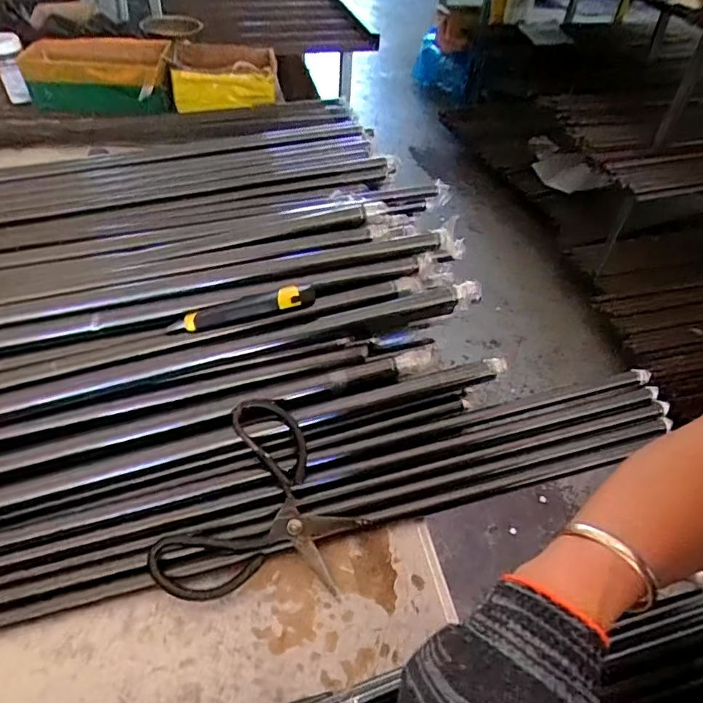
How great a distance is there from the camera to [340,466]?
51.6 centimetres

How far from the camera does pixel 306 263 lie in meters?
0.604

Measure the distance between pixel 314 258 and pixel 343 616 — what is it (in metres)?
0.369

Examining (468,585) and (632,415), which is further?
(468,585)

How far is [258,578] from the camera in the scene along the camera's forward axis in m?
0.462

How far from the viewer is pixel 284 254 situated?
613 millimetres

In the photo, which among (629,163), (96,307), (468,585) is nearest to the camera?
(96,307)

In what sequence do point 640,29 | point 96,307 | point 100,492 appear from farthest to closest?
point 640,29, point 96,307, point 100,492

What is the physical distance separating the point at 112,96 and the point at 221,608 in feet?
3.229

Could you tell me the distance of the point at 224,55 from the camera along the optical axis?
108.3cm

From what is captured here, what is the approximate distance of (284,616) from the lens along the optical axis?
1.458 feet

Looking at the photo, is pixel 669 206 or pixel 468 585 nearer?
pixel 468 585

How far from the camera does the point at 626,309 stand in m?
1.836

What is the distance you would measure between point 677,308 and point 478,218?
79.9cm

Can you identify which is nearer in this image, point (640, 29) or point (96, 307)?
point (96, 307)

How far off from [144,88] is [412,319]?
0.757 metres

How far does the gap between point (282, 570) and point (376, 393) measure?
19.2 cm

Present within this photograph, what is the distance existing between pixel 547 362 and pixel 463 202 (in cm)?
82.8

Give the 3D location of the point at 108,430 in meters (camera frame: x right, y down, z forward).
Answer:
(-0.230, 0.075, 0.501)

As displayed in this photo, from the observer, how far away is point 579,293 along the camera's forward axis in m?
1.920

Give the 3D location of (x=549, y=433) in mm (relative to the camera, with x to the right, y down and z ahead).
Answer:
(212, 88, 568)

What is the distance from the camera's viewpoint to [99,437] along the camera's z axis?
0.498 metres

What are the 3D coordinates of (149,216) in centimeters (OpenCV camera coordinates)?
(-28.0, -18.7, 73.6)
